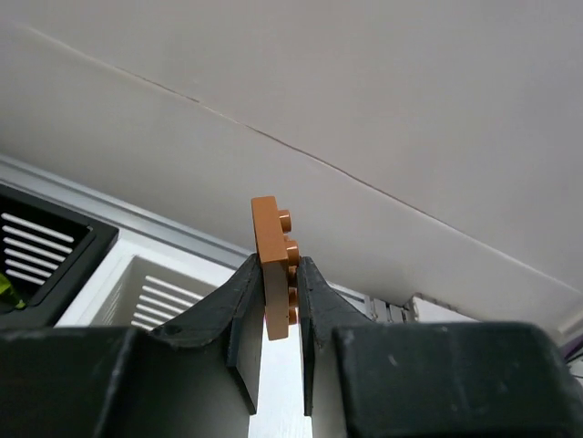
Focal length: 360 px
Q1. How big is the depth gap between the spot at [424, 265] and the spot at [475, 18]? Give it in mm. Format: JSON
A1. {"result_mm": 193}

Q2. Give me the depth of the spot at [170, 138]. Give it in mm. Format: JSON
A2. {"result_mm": 457}

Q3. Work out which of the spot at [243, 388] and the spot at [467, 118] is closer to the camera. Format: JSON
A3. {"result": "spot at [243, 388]"}

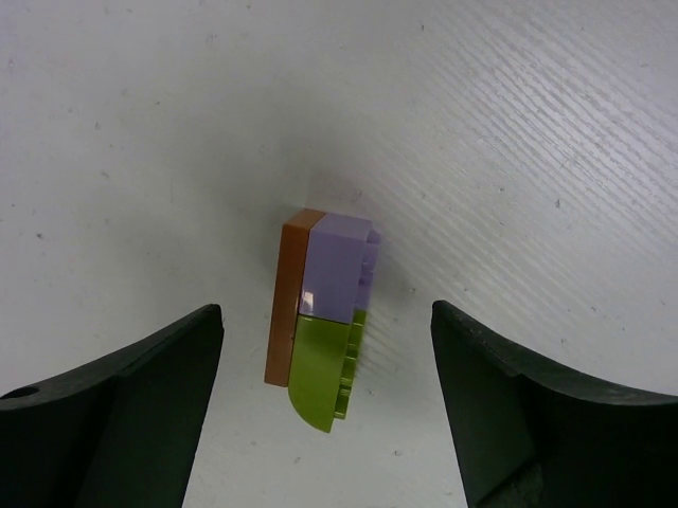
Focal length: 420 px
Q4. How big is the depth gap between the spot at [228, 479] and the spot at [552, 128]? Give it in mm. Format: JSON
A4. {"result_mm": 71}

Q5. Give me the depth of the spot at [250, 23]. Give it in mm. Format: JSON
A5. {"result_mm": 155}

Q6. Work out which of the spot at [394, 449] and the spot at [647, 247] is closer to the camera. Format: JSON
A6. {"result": "spot at [647, 247]"}

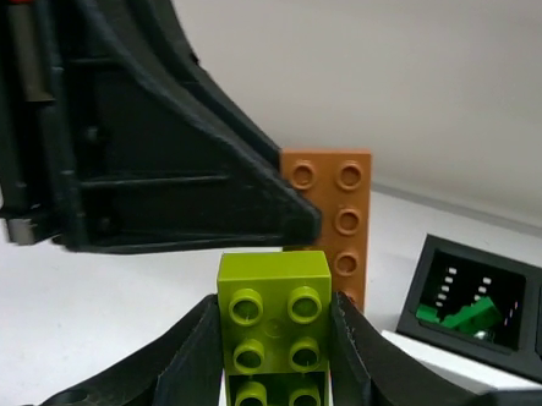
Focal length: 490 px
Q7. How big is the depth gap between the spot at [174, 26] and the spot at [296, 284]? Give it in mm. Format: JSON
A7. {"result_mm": 63}

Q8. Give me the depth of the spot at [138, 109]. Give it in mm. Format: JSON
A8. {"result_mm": 163}

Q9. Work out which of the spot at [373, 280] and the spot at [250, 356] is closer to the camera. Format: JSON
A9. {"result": "spot at [250, 356]"}

